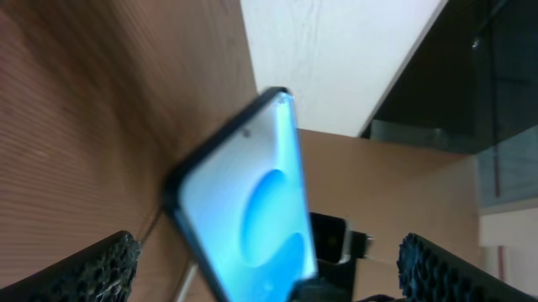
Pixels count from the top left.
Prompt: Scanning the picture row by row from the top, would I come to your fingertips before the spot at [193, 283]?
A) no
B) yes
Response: B)

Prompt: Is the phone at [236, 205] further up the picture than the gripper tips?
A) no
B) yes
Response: B)

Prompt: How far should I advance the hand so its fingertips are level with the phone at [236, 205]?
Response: 0.012 m

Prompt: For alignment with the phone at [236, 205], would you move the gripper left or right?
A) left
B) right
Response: A)

